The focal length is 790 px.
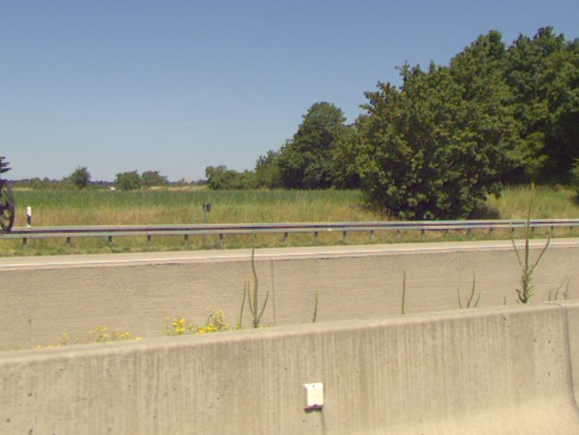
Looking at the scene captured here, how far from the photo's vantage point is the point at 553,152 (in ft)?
227

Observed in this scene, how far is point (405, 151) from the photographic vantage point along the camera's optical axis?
125 ft

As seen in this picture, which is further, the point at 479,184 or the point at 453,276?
the point at 479,184

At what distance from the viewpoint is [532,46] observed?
7303cm

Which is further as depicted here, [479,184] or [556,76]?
[556,76]

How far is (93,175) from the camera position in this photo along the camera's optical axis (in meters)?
11.9

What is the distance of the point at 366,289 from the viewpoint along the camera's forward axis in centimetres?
667

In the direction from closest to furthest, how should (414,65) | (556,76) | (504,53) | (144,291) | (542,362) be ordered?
1. (542,362)
2. (144,291)
3. (414,65)
4. (556,76)
5. (504,53)

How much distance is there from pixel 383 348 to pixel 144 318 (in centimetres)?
224

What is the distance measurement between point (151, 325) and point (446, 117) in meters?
34.5

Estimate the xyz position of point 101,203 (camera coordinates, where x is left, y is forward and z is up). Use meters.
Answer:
(3.02, 12.29, 0.20)

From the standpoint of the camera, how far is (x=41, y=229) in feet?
24.1

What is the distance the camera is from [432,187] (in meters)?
38.0

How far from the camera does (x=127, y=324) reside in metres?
5.28

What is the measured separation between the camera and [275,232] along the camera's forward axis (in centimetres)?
2761

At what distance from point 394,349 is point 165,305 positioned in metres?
2.21

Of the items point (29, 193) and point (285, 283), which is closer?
point (285, 283)

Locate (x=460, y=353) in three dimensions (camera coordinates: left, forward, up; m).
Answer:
(-0.81, 3.98, -0.62)

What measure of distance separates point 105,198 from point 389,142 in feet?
88.7

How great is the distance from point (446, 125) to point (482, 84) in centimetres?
344

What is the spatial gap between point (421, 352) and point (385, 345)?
0.20m

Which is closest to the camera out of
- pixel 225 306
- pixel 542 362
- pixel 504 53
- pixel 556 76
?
pixel 542 362

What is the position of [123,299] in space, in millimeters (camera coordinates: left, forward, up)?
(1141, 5318, -542)
